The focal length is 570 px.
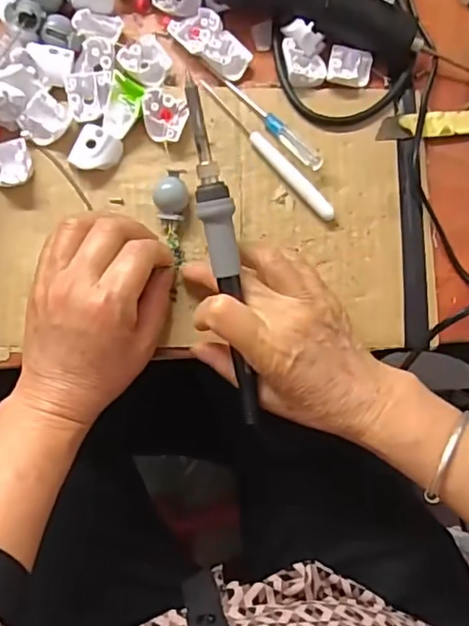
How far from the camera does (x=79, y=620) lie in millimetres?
404

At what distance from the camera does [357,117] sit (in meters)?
0.42

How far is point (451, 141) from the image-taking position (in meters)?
0.42

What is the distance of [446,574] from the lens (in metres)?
0.43

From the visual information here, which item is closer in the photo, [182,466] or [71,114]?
[71,114]

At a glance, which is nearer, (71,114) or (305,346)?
(305,346)

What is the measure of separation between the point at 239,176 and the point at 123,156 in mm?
85

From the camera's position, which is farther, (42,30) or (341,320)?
(42,30)

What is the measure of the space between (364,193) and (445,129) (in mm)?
82

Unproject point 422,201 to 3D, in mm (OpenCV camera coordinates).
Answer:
(136, -80, 409)

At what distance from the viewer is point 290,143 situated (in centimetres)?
41.1

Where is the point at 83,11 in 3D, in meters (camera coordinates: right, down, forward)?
(-0.110, -0.219, 0.418)

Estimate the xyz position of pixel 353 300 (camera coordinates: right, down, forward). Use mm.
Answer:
(82, -8, 394)

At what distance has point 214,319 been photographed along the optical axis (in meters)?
0.33

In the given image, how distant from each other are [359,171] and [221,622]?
31.7cm

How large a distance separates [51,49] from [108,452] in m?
0.30

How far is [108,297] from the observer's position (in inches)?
13.10

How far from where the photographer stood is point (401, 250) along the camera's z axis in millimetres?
403

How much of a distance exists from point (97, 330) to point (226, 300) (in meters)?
0.08

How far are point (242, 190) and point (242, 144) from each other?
1.38 inches

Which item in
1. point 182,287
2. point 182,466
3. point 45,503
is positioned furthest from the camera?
point 182,466

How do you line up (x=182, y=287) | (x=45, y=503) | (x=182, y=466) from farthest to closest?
(x=182, y=466) > (x=182, y=287) > (x=45, y=503)

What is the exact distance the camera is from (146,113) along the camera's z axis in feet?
1.33
